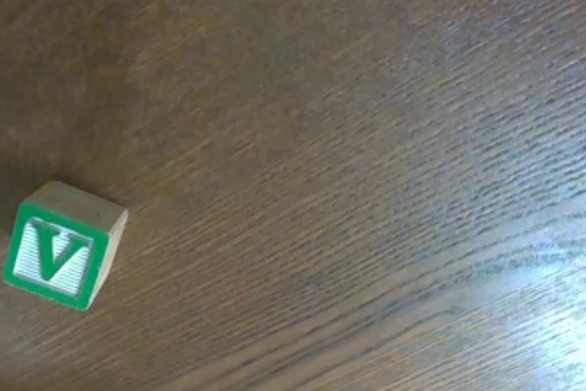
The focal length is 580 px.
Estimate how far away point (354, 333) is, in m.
0.23
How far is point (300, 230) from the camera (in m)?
0.21
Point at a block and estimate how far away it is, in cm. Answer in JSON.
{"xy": [68, 223], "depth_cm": 18.0}
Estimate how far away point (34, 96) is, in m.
0.20
